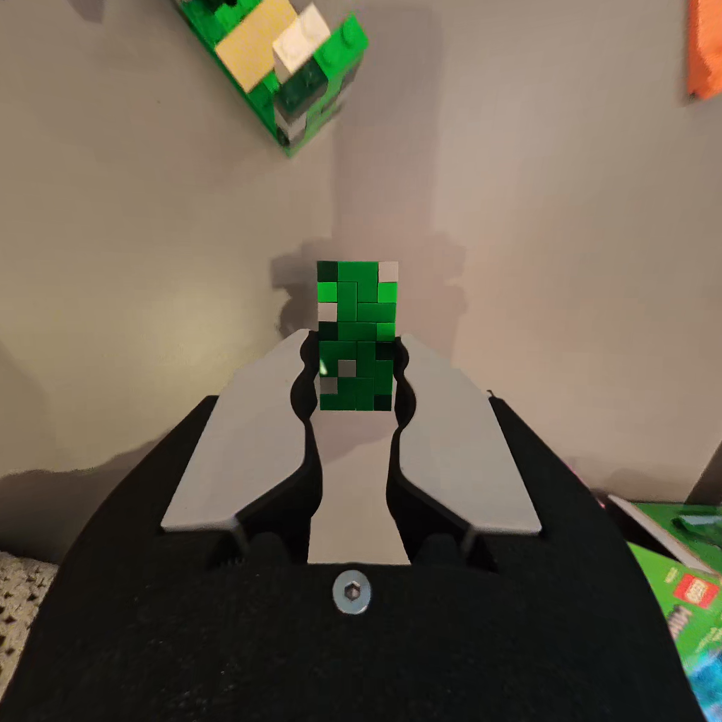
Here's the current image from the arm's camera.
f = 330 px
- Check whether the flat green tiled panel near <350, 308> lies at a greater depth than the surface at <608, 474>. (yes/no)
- no
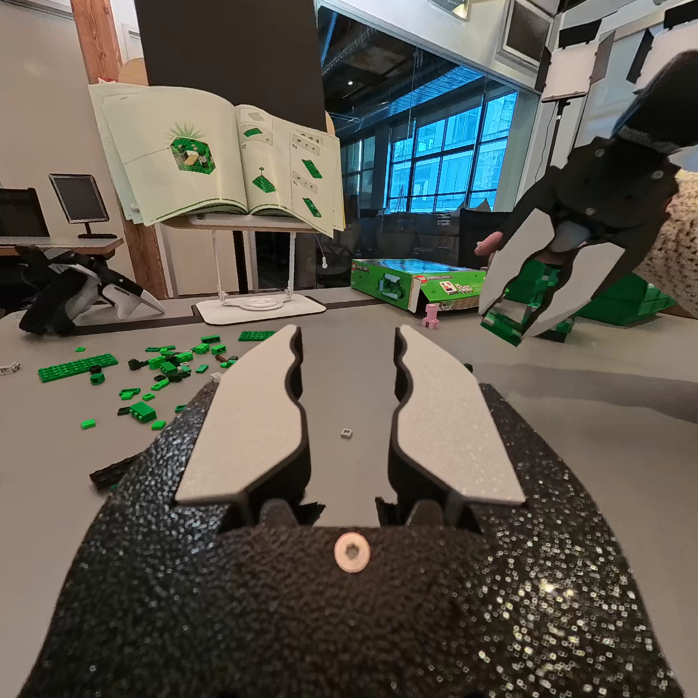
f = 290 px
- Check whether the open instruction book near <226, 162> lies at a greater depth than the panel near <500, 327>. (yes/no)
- yes
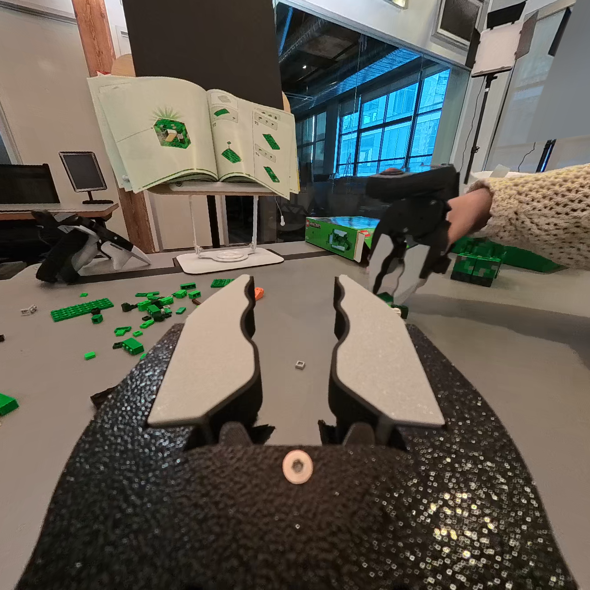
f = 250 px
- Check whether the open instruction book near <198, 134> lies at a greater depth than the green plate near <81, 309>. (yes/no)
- yes
